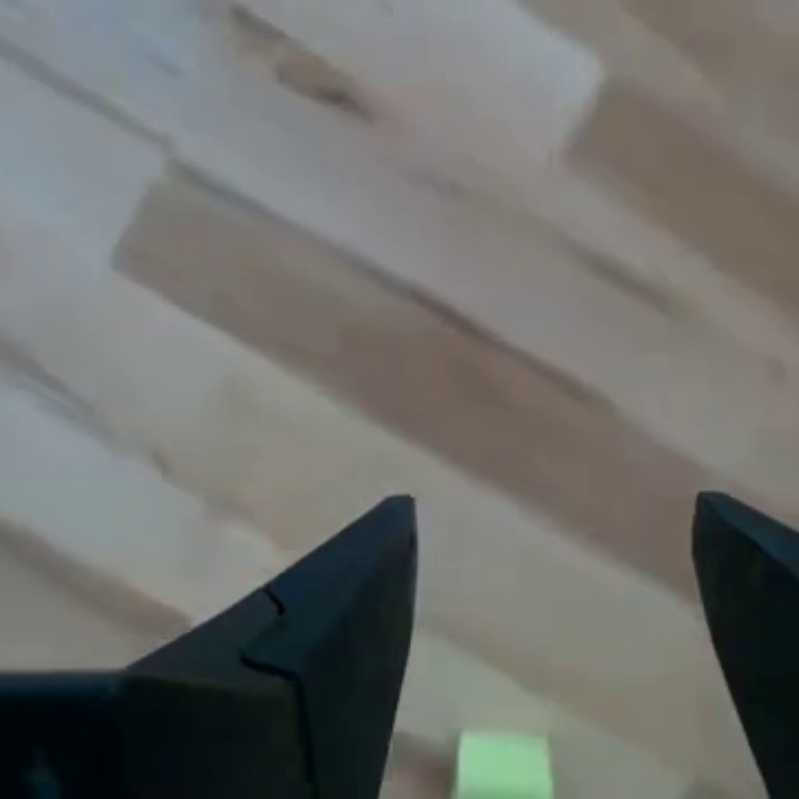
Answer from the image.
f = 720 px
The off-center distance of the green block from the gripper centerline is 0.8 centimeters to the left.
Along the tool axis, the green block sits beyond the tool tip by 8.5 centimeters.
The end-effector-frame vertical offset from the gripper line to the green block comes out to 13.7 centimeters down.
